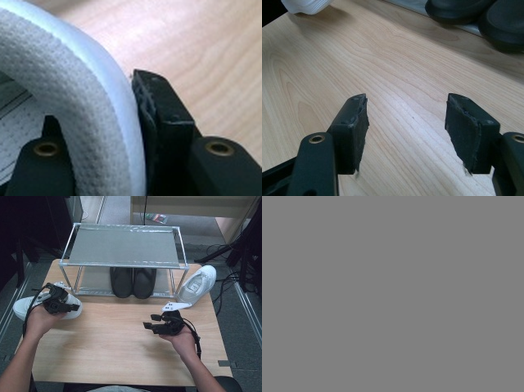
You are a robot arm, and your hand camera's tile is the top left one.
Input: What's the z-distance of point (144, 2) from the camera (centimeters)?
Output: 21.7
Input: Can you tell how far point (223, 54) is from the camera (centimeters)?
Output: 22.3
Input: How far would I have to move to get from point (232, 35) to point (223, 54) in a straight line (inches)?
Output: 0.6
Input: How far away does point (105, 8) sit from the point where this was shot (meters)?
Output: 0.209
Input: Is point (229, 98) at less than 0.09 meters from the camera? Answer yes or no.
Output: no
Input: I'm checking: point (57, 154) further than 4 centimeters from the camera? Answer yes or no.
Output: yes
